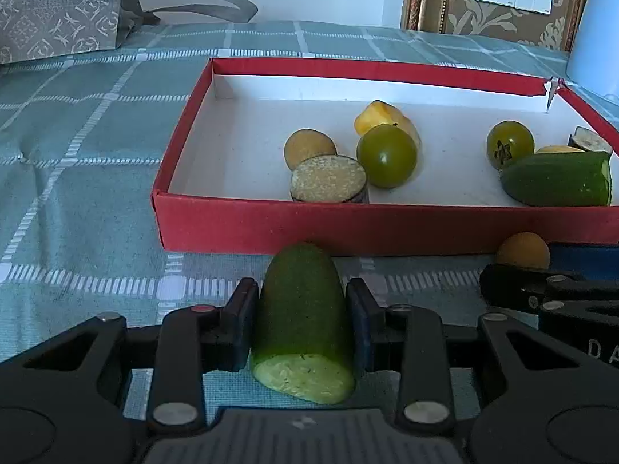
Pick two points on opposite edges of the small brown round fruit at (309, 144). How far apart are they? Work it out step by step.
Physical span ≈ 2.7 cm
Edges: (284, 154), (329, 137)
Span in the image = sqrt((329 - 284)^2 + (154 - 137)^2) = 48 px
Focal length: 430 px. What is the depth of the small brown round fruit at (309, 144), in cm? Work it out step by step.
Distance = focal length * physical span / span in the image = 430 * 2.7 / 48 = 24.2 cm
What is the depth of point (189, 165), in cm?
24.9
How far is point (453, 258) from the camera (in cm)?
20.2
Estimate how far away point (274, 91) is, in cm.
34.1
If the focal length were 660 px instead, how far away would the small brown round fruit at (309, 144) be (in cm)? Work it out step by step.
Distance = focal length * physical span / span in the image = 660 * 2.7 / 48 = 37.1 cm
